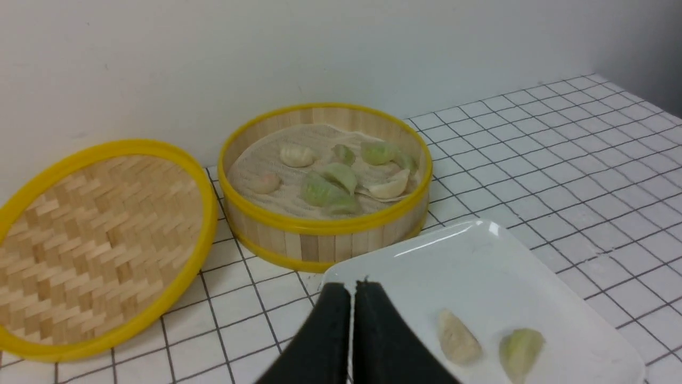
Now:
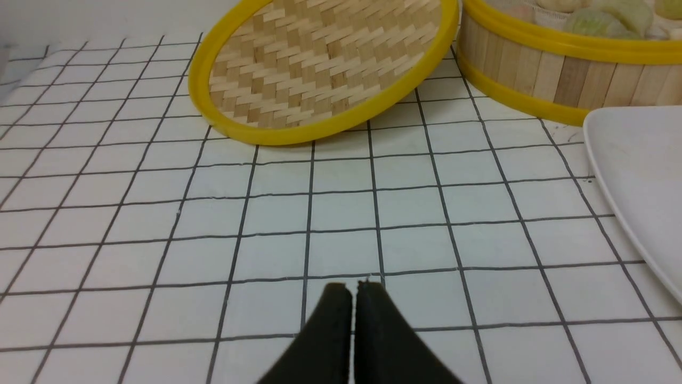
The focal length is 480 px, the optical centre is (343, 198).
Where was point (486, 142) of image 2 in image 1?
[259, 305]
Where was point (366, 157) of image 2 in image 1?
[163, 347]
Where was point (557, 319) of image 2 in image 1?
out of view
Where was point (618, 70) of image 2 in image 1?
[337, 238]
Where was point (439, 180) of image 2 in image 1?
[227, 356]
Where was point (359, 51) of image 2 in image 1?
[139, 238]
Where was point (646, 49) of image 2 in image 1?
[350, 224]
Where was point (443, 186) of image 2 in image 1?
[231, 362]
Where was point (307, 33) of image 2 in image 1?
[85, 222]
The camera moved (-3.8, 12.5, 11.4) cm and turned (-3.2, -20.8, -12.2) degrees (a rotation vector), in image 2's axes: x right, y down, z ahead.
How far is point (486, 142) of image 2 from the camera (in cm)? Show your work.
Match in image 1: (259, 305)
Lens distortion: small
Without the rotation = (259, 305) rotated by (3.2, 20.8, 12.2) degrees = (416, 275)
Shift in y = 275 − 142 = 133 px
Pixels from centre = 275 − 198 = 77 px
Depth = (focal length × move down − pixels from centre × move ahead) ÷ shift = (480 × 12.5 − 77 × 11.4) ÷ 133 = (6000 − 877.8) ÷ 133 = 5122.2 ÷ 133 = 38.5 cm
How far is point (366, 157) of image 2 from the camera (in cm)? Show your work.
Match in image 1: (163, 347)
Lens distortion: small
Without the rotation = (163, 347) rotated by (3.2, 20.8, 12.2) degrees = (323, 288)
Shift in y = 288 − 157 = 131 px
Pixels from centre = 288 − 198 = 90 px
Depth = (focal length × move down − pixels from centre × move ahead) ÷ shift = (480 × 12.5 − 90 × 11.4) ÷ 131 = (6000 − 1026) ÷ 131 = 4974 ÷ 131 = 38.0 cm
